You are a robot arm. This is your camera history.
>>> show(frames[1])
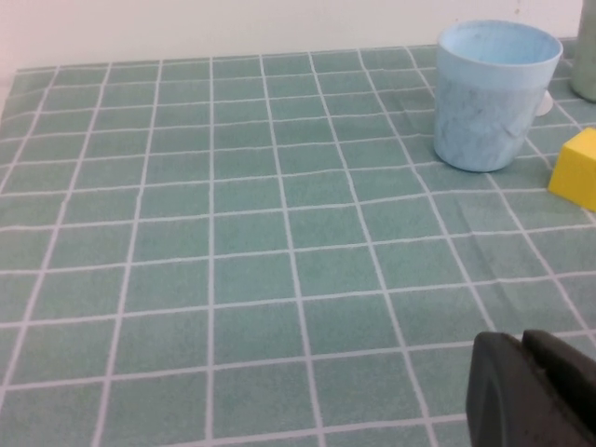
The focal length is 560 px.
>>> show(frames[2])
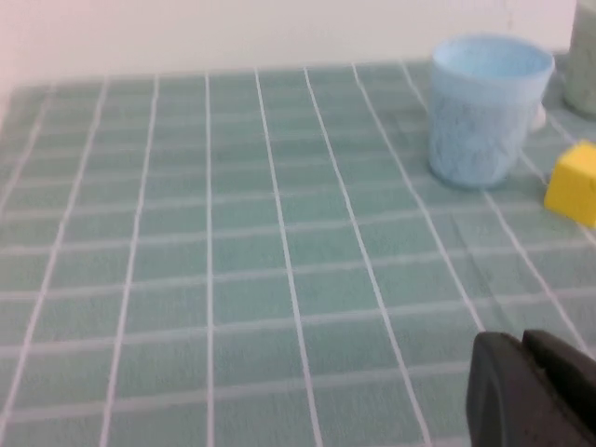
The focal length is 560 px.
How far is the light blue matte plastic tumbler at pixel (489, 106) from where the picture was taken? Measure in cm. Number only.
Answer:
36.0
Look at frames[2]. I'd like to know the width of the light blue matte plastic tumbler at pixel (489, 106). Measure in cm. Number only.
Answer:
6.7
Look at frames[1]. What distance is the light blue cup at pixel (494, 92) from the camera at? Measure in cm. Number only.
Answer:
35.7
